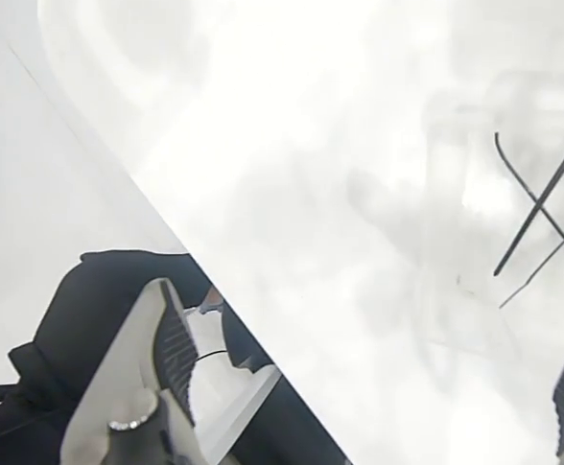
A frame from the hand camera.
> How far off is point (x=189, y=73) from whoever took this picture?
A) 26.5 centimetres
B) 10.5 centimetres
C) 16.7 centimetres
A
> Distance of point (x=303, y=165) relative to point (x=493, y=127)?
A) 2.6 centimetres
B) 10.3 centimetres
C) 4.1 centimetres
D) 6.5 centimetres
B
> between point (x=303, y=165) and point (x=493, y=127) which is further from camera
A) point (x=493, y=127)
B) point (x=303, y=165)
B
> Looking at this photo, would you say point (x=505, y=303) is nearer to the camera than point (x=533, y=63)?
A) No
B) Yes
A
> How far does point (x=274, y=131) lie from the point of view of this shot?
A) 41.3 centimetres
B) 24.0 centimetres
B
